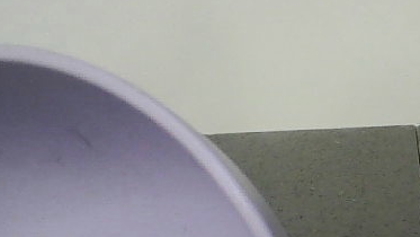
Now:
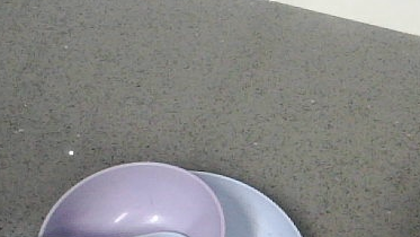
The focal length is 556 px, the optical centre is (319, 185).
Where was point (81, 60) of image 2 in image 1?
hidden
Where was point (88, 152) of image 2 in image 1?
out of view
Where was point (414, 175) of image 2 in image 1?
[366, 228]
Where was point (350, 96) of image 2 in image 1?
[294, 184]
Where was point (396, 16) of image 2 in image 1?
[321, 115]
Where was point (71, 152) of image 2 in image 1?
out of view
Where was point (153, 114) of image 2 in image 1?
out of view
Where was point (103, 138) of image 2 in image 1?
out of view
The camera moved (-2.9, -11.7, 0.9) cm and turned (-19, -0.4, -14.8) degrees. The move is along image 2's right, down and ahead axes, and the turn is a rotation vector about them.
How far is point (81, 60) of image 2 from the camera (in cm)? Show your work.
Same point in image 1: hidden, so can't triangulate
Depth by eye: about 58.7 cm
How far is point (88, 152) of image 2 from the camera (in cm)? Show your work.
Same point in image 1: out of view, so can't triangulate
Depth by eye: about 51.9 cm
